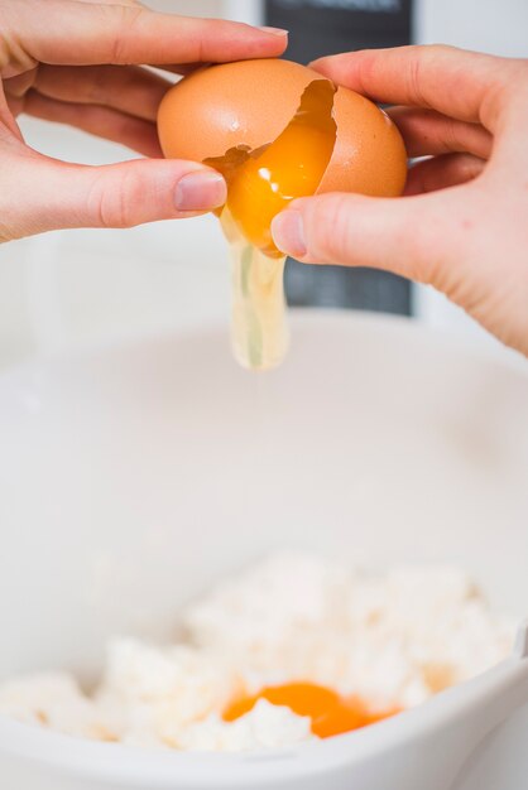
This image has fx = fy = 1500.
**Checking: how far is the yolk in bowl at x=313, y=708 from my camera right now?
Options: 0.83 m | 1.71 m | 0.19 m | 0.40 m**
0.40 m

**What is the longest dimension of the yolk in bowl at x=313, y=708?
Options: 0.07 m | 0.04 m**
0.04 m

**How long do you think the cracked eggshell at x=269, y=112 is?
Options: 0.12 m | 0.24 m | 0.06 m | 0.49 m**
0.06 m

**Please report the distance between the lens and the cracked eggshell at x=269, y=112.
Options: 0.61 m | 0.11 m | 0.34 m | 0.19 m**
0.34 m

